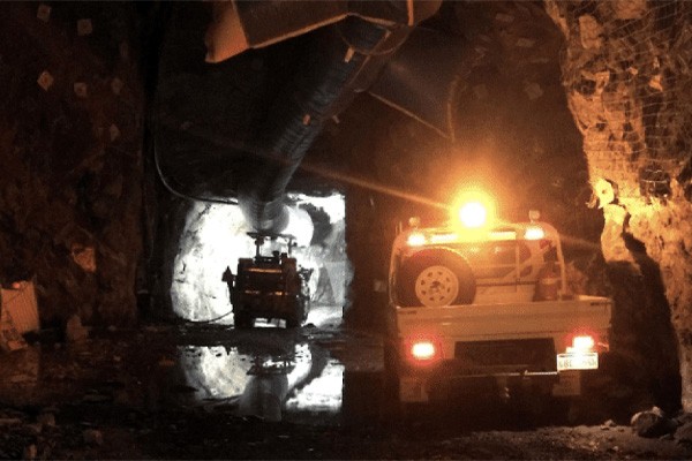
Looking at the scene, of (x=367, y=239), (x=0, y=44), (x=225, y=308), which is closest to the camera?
(x=0, y=44)

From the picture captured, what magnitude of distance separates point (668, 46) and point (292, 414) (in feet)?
18.2

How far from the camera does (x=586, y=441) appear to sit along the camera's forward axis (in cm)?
698

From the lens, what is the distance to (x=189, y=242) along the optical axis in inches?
942

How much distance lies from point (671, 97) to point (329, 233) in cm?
2559

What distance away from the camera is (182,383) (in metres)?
10.4

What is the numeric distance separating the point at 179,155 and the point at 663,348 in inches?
548

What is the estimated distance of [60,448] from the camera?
20.7 feet

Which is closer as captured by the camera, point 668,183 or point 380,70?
point 668,183

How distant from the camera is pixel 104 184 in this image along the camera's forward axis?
16.2 metres

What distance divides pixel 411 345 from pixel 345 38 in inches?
190

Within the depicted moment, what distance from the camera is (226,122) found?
17859 mm

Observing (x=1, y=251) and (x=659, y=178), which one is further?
(x=1, y=251)

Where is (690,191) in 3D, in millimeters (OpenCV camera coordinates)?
(3285, -369, 7090)

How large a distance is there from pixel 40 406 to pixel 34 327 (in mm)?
5616

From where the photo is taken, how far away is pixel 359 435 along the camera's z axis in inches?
293

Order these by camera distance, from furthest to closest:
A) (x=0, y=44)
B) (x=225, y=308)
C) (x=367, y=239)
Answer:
(x=225, y=308), (x=367, y=239), (x=0, y=44)

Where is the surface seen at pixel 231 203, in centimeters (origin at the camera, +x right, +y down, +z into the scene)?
(-343, -81, 2223)

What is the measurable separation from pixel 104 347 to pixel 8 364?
2.57 m

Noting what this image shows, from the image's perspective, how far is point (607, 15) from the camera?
8.31 m

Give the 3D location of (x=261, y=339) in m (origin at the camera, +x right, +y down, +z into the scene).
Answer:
(-1.90, 2.44, 16.66)

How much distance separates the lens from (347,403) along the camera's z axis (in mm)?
9078
